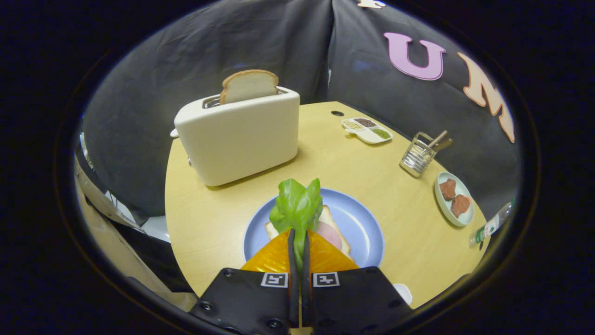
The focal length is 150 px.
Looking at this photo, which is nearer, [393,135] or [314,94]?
[393,135]

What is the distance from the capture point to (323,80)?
27.66 inches

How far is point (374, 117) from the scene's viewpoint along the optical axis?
64.6 cm

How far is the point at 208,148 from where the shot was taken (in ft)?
0.663

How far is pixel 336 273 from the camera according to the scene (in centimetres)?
6.5

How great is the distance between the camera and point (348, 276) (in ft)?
0.201

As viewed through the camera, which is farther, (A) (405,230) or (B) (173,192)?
(B) (173,192)

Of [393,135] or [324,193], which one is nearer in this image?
[324,193]

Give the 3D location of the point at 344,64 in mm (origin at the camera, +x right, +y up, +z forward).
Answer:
(225, 653, 572)

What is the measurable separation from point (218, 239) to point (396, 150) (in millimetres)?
537

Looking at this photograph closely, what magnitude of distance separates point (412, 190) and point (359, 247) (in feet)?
0.743

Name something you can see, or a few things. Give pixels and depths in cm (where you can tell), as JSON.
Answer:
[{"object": "leafy greens", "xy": [297, 204]}, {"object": "table", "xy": [209, 218], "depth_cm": 23.0}, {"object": "bottle", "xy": [490, 227]}, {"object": "pink ham slice", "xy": [329, 234], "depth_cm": 19.7}, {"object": "blue plate", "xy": [362, 228], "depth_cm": 22.0}, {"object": "toaster", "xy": [239, 135], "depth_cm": 21.6}]

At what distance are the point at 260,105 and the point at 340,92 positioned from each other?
2.302ft

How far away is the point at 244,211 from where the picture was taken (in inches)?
9.84

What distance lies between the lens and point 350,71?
581 mm

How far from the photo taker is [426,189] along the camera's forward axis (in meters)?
0.305

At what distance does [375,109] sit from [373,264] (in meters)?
0.733

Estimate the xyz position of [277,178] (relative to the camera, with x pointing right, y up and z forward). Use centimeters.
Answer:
(-4.9, -1.1, 31.1)
